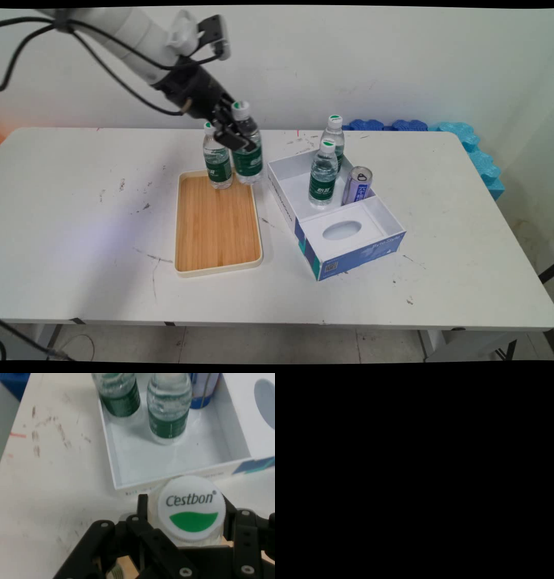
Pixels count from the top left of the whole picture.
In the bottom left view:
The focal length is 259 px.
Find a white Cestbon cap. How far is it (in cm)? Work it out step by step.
Location: (190, 508)
Edges: (147, 511), (225, 511)
Size in the image = 225 - 147 = 78 px
Physical size ≈ 4.6 cm
Depth = focal length · physical size / size in the image = 259 · 4.6 / 78 = 15.3 cm
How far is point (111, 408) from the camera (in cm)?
41.5
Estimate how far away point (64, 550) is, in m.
0.420
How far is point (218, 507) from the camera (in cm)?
15.3
